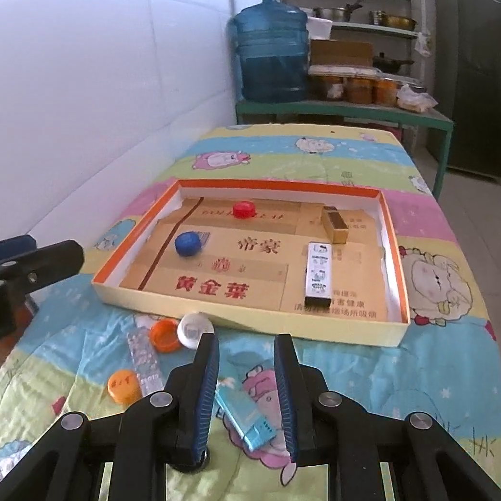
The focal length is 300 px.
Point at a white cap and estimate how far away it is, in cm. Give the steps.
Location: (193, 325)
Opposite edges: (180, 342), (206, 316)
Span in pixels = sqrt((206 - 180)**2 + (342 - 316)**2) = 37 px
True span ~ 3.2 cm
Depth = focal length * true span / span in pixels = 300 * 3.2 / 37 = 25.9 cm
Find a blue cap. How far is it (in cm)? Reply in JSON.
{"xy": [187, 244], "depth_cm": 33.3}
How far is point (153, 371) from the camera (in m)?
0.217
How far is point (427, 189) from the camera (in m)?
0.441
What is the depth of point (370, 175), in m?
0.479
